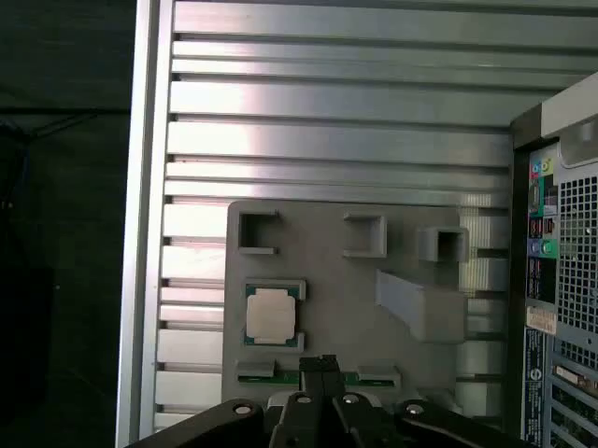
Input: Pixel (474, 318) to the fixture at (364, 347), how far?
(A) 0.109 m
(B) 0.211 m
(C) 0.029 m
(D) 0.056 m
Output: A
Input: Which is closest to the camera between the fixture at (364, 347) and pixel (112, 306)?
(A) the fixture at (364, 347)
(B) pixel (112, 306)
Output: A
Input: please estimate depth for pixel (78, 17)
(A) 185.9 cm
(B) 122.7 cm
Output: B
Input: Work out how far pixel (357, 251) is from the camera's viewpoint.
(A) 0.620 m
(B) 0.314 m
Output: B
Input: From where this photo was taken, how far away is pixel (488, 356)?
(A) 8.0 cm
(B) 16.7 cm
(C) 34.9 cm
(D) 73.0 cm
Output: C
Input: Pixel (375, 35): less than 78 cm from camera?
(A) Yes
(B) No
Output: A
